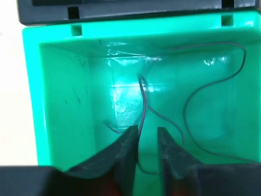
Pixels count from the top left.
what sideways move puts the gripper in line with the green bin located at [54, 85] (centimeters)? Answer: left 6.3
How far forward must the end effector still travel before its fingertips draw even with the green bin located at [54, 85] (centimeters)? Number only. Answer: 1.9
